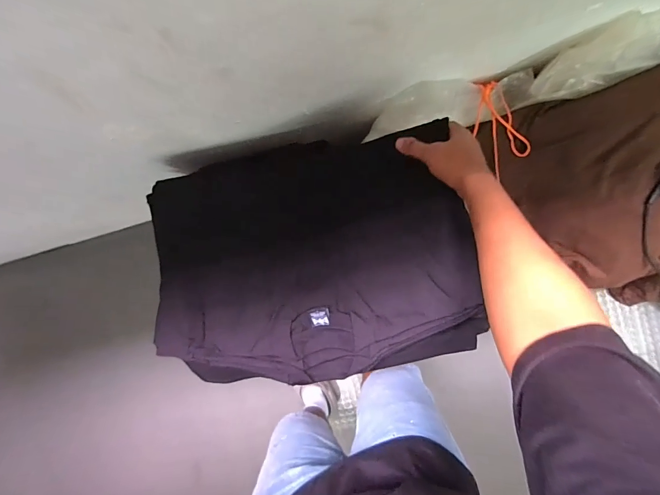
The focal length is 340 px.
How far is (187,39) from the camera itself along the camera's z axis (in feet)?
1.085

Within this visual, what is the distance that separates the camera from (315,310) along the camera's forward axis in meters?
0.589

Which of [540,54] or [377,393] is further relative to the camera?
[377,393]

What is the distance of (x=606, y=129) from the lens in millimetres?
672

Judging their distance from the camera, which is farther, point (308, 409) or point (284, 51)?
point (308, 409)

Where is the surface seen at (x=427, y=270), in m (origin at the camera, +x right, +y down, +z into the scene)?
(0.152, 0.035, 0.538)

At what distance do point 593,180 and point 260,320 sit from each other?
0.723 metres

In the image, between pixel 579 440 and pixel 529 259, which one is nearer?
pixel 579 440

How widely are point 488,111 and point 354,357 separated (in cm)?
54.0

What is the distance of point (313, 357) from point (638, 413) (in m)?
0.427

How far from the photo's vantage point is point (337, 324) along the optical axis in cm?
57.8

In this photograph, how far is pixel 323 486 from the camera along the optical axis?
0.538 meters

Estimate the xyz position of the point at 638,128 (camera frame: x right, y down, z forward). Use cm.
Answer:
(60.3, -23.2, 66.9)

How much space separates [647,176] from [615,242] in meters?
0.142

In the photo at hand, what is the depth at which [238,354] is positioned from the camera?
0.587 meters

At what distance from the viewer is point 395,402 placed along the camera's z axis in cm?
70.3

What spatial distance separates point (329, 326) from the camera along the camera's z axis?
0.582 m

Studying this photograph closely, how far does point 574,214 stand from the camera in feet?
2.397

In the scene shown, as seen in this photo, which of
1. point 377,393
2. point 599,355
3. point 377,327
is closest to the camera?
point 599,355

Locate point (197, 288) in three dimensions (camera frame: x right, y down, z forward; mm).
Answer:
(-238, 74, 617)

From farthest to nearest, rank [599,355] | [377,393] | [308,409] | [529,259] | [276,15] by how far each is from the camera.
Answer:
[308,409], [377,393], [529,259], [276,15], [599,355]

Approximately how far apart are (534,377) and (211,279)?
1.676ft

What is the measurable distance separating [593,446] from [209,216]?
1.985ft
